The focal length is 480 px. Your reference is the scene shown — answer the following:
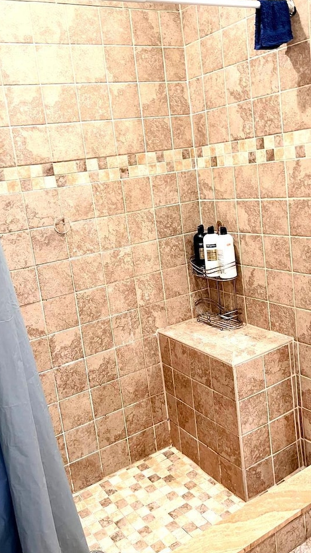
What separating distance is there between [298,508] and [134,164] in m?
1.55

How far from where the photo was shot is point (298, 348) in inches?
79.5

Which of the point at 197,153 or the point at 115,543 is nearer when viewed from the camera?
the point at 115,543

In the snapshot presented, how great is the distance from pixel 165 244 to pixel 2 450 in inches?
57.8

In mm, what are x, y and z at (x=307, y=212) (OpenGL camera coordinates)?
(589, 249, -1855)

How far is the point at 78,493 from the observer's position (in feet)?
7.12

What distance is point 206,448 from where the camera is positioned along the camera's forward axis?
2165 mm

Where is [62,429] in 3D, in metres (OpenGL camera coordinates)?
(-0.41, -0.68, -2.11)

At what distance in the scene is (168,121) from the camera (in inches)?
88.8

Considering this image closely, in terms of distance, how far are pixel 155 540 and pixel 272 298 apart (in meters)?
1.08

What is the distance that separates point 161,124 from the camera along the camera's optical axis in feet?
7.33

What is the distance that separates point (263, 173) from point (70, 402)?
1302 millimetres

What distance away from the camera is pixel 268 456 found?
2021 millimetres

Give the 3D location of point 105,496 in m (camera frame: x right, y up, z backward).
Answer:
(-0.22, -0.98, -2.13)

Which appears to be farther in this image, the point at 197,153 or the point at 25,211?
the point at 197,153

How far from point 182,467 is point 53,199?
4.51ft

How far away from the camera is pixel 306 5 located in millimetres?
1681

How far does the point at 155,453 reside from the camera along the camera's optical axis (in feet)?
7.90

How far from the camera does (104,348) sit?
2.19 metres

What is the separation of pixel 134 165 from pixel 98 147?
0.20 metres

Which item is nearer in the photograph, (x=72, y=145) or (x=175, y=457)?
(x=72, y=145)
